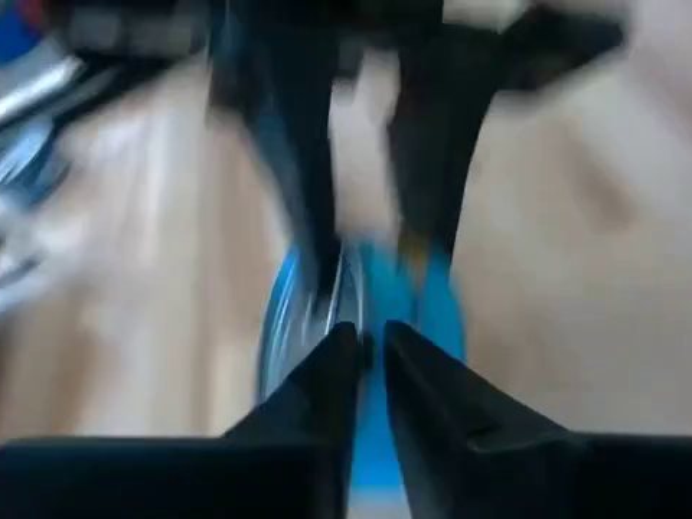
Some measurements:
How far from the camera would you say the point at (225,191) is?
33.4 centimeters

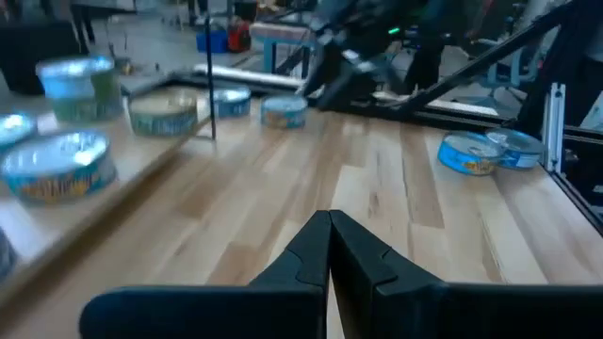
How far from the camera would you say the point at (173,82) is?
67.9 centimeters

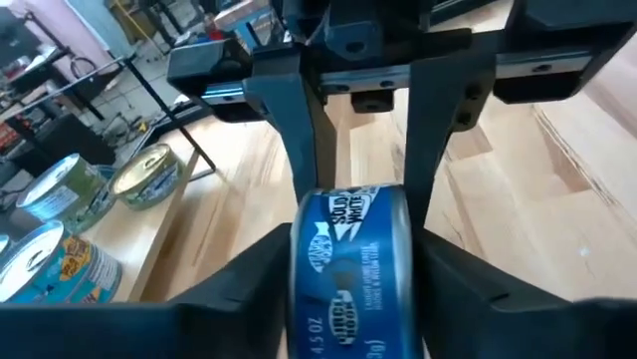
How far from the camera would you say the point at (271,86) is?
12.8 centimeters

